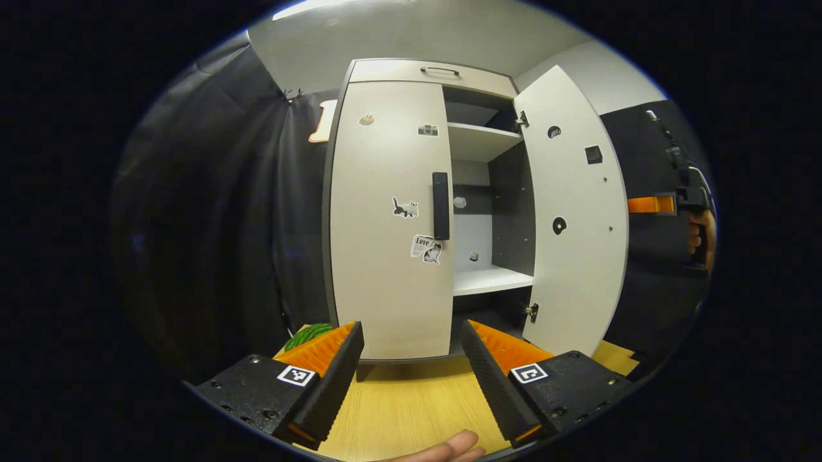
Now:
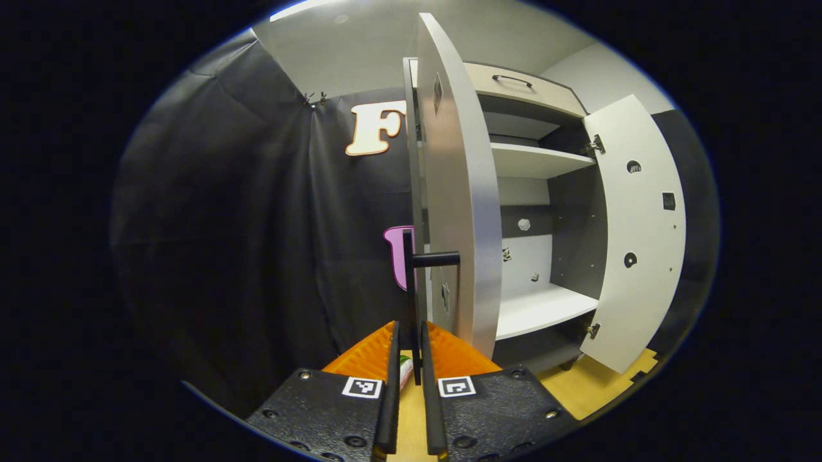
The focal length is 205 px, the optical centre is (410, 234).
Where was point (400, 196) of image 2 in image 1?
hidden
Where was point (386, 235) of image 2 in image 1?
hidden
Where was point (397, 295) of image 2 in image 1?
hidden
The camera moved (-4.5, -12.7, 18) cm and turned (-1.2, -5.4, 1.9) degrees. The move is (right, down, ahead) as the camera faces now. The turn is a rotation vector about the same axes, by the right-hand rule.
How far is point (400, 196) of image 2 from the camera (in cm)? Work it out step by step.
In image 1: hidden, so can't triangulate
Depth by eye ~ 37.6 cm
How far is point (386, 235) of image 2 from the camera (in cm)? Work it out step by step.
In image 1: hidden, so can't triangulate
Depth by eye ~ 37.5 cm
